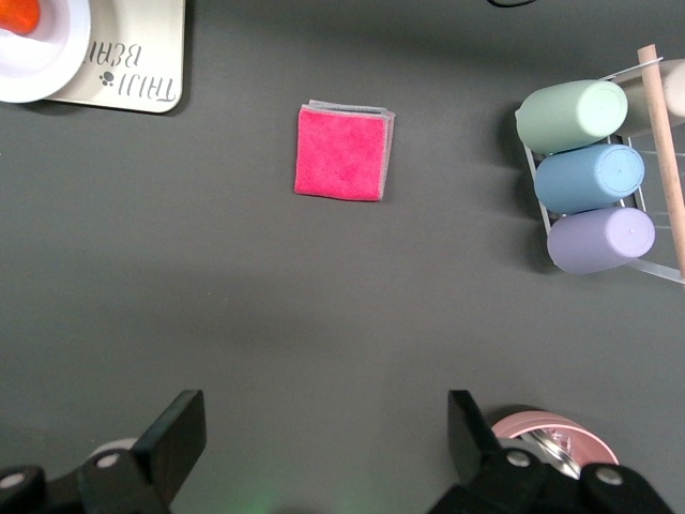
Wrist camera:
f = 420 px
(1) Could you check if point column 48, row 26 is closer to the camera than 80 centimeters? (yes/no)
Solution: yes
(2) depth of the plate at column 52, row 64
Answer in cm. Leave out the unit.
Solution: 56.3
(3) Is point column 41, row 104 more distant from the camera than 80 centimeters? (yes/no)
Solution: no
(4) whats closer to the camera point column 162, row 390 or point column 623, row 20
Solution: point column 623, row 20
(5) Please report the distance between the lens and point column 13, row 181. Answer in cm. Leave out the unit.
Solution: 59.8
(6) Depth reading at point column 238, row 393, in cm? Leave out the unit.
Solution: 64.4
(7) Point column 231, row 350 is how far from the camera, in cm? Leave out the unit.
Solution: 63.1
